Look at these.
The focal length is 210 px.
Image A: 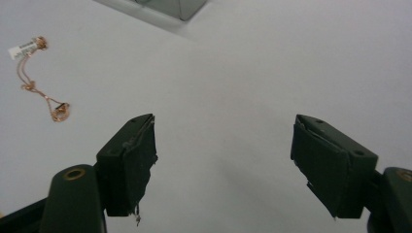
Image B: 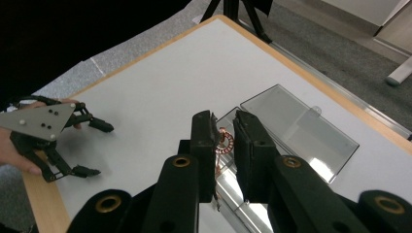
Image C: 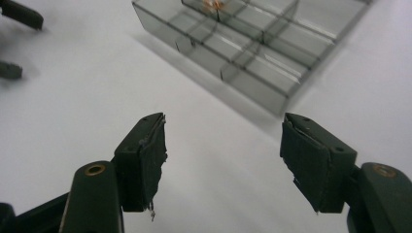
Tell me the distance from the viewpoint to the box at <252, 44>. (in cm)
22.2 centimetres.
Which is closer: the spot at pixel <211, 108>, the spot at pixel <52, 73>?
The spot at pixel <211, 108>.
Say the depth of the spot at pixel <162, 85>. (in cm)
21.6 centimetres.
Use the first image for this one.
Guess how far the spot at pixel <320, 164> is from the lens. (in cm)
7.9 centimetres.
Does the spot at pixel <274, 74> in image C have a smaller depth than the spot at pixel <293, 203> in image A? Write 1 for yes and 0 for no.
0
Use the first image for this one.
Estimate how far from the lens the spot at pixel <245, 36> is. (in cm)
21.7 centimetres.
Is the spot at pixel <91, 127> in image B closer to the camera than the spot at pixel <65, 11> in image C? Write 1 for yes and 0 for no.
0
